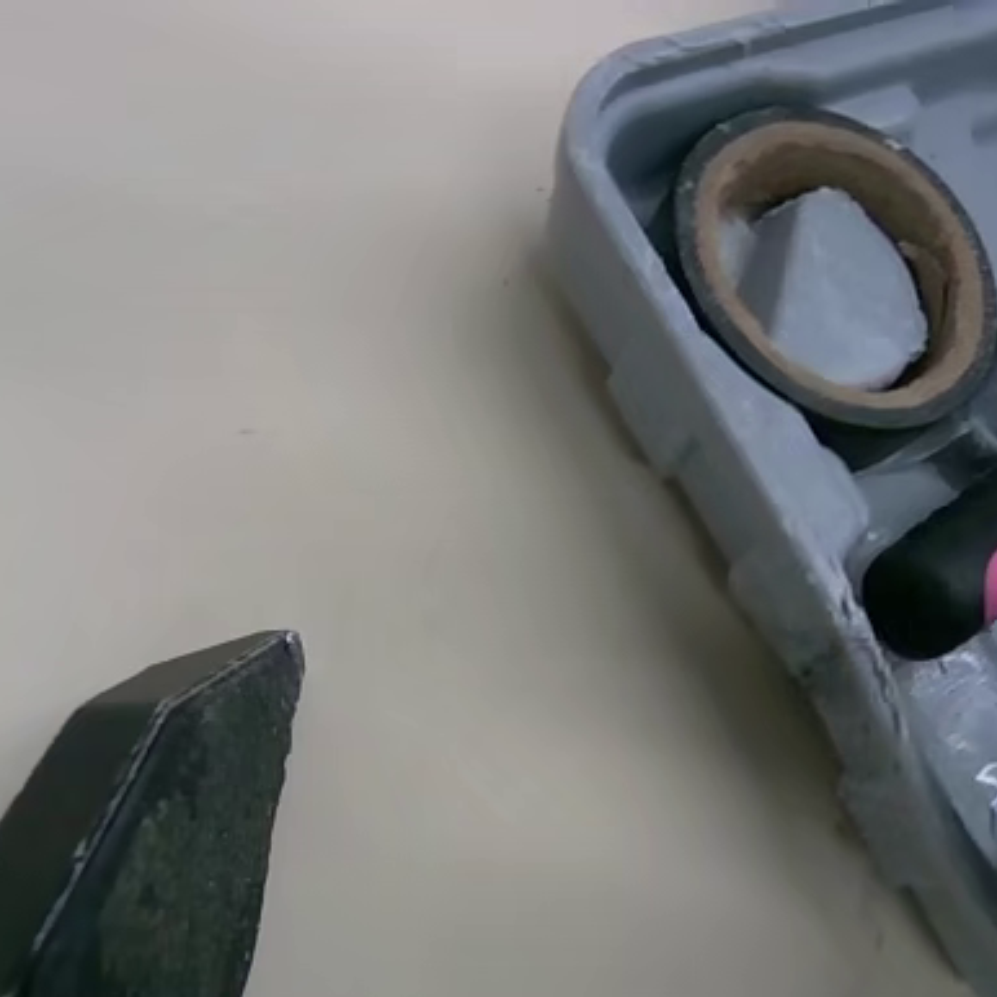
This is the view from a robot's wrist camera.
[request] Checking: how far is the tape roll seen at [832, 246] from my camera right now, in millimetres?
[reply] About 112 millimetres
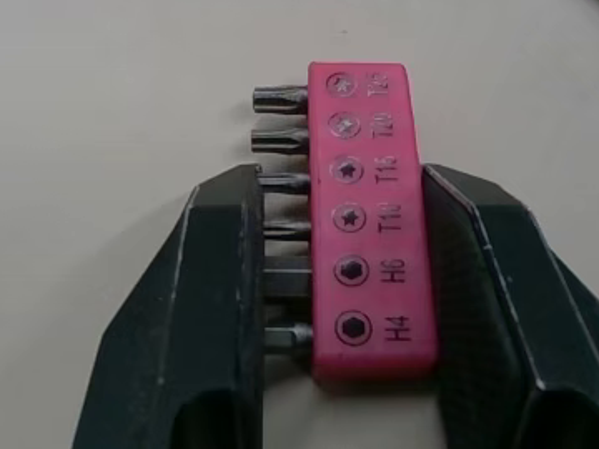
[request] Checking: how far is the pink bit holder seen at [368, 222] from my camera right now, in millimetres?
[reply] About 90 millimetres
